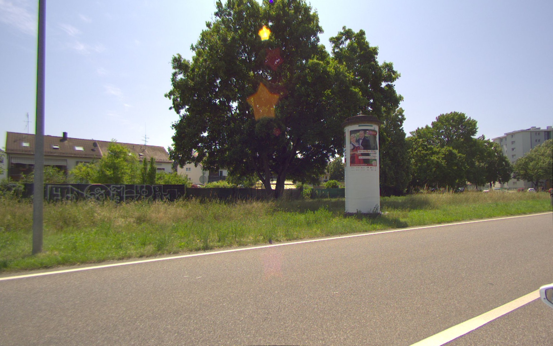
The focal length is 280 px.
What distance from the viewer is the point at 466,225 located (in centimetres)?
970

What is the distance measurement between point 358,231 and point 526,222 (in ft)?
23.1

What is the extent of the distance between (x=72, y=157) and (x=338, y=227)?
171 ft

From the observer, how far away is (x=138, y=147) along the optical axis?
185 feet

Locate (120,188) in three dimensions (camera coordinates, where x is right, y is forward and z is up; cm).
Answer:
(-1119, 2004, -92)

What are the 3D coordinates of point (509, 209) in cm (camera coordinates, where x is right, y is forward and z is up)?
(1152, 1414, -164)

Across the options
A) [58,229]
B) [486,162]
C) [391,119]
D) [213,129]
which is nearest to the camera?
[58,229]

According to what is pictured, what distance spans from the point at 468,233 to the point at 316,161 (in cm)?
1493

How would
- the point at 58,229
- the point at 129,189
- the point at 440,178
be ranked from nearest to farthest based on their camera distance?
the point at 58,229 < the point at 129,189 < the point at 440,178

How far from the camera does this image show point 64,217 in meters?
8.40

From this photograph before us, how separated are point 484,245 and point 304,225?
15.0 feet

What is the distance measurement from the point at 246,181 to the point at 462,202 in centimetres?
3613

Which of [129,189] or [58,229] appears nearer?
[58,229]

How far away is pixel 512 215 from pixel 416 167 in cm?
4459

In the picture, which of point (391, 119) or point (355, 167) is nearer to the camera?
point (355, 167)

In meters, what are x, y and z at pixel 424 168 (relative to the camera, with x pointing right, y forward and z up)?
(28.83, 55.88, 1.27)

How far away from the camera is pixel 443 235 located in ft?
26.1

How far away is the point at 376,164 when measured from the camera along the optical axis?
1179 cm

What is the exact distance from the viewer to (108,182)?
2387 centimetres

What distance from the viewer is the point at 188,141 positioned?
19.0 m

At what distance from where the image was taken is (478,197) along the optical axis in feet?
67.3

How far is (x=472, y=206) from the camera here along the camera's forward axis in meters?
15.7

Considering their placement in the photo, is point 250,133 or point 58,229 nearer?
point 58,229
